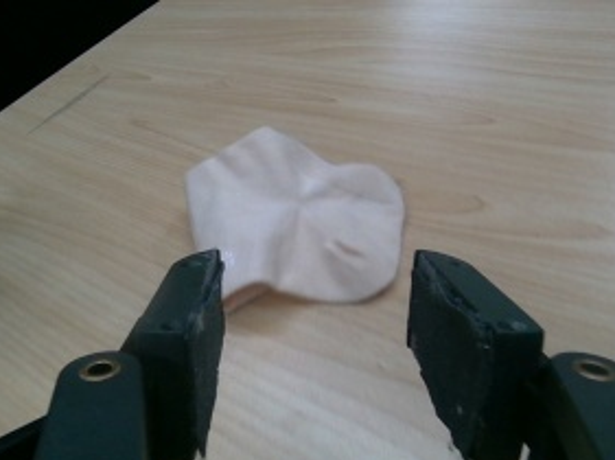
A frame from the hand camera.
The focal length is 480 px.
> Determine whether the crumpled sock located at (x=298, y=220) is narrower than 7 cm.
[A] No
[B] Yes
[A]
